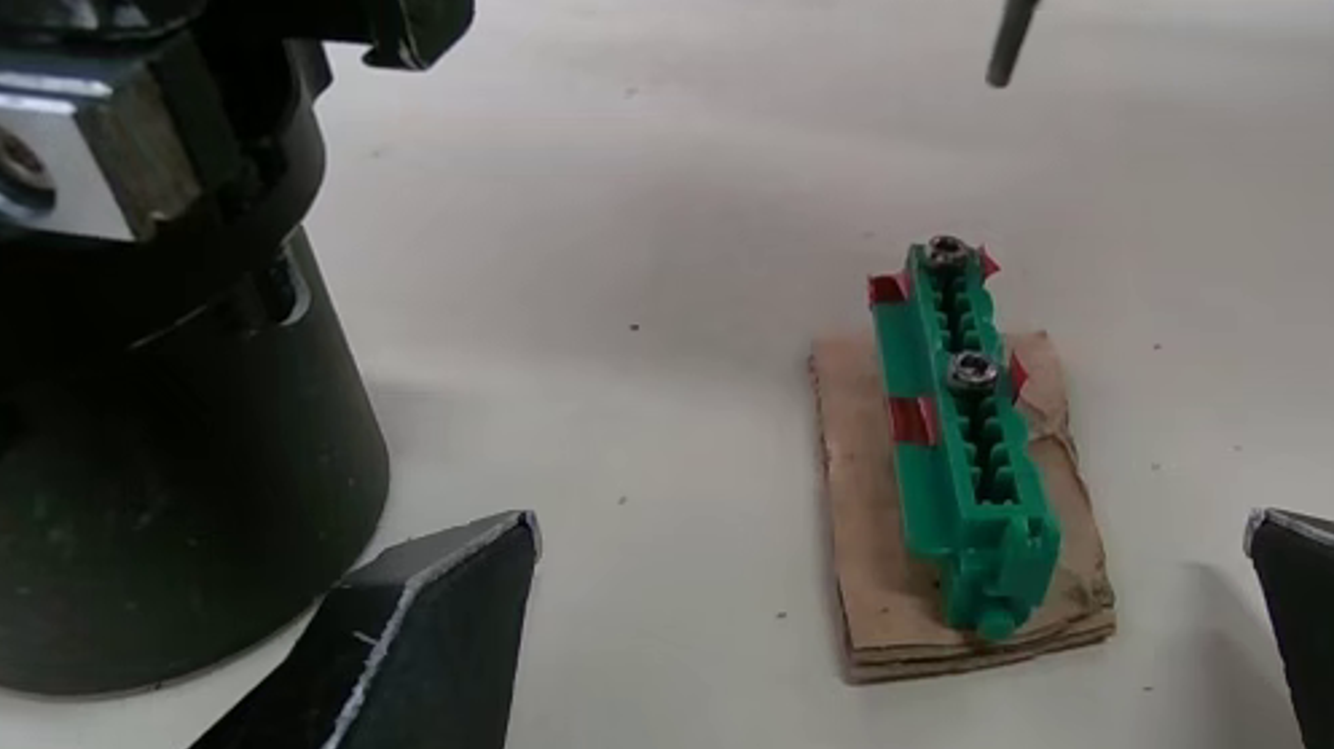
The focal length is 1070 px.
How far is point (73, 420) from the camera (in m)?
0.080
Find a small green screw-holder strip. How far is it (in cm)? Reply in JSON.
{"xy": [978, 516], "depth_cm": 9.5}
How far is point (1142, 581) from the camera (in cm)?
10.9
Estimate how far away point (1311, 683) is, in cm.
9.3
